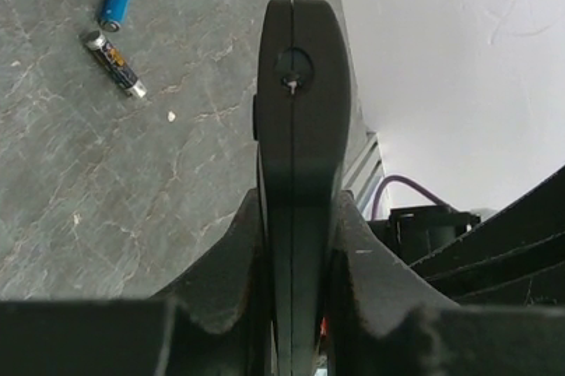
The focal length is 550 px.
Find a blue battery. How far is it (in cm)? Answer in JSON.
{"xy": [115, 7], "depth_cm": 28.0}
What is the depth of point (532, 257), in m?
0.16
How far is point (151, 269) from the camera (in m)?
0.30
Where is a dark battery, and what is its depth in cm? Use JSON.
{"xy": [97, 42], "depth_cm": 26.5}
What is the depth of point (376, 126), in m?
0.82
